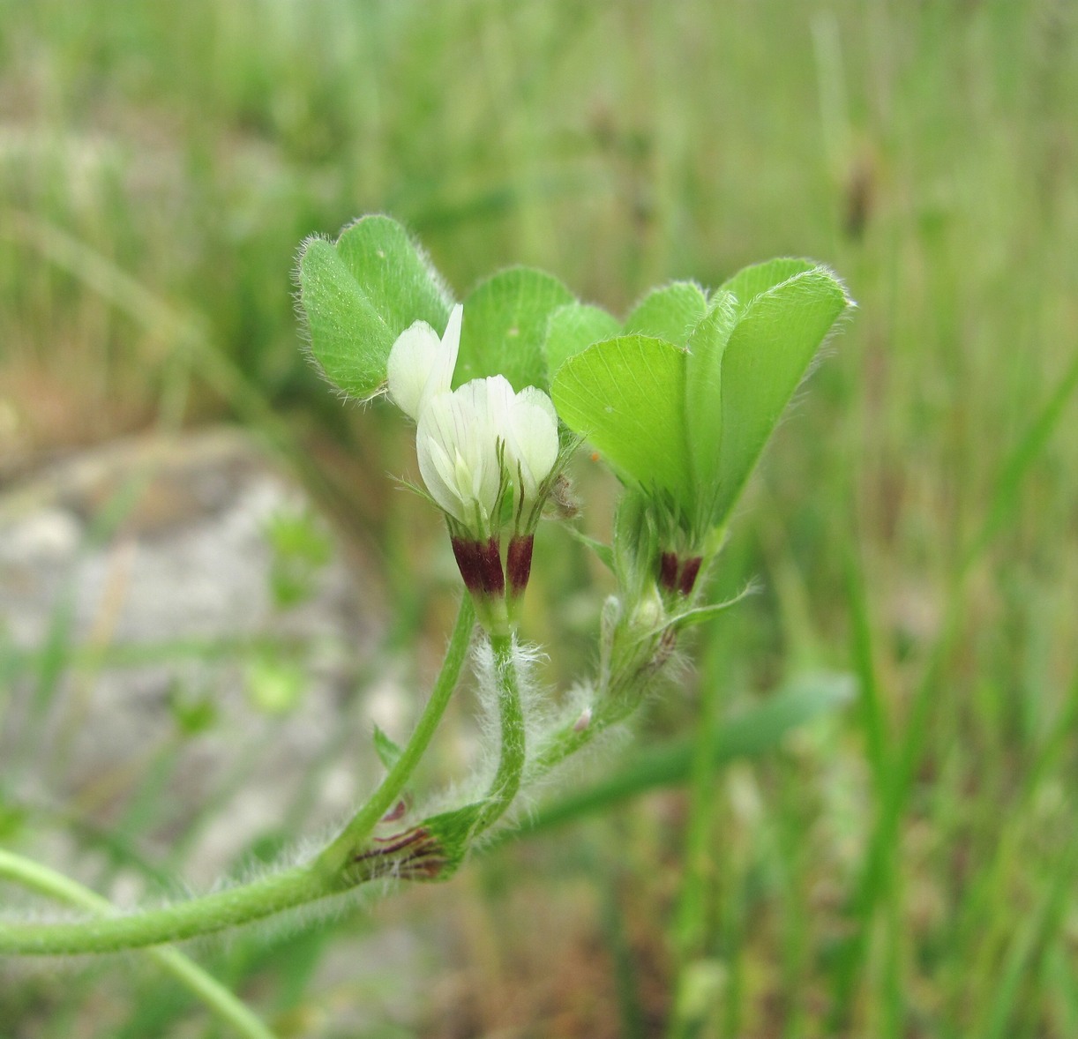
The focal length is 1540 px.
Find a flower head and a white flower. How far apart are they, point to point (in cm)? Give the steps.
Flower head: at (479, 461), depth ≈ 5.3 cm
White flower: at (485, 448), depth ≈ 5.3 cm
Difference across the image ≈ 0.1 cm
Depth difference = 5.3 − 5.3 = 0.0 cm
Total distance = √(difference across the image² + depth difference²) = √(0.1² + 0.0²) = 0.1 cm
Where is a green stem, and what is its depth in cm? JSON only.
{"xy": [409, 751], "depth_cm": 5.4}
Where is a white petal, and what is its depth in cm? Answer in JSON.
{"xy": [460, 452], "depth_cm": 5.3}
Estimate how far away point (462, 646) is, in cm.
5.5
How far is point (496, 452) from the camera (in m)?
0.053
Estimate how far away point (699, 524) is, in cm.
5.6
